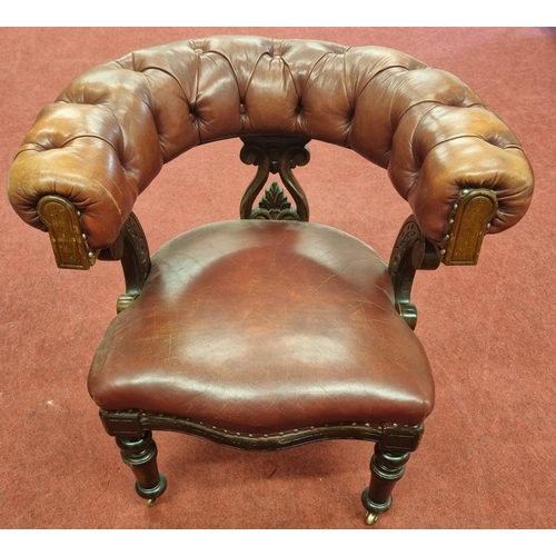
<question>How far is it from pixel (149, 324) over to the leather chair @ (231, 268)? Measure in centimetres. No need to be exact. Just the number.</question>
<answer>16</answer>
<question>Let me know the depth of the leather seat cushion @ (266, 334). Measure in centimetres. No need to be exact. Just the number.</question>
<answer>129</answer>
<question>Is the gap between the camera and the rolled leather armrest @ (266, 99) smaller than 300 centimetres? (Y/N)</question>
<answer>Y.</answer>
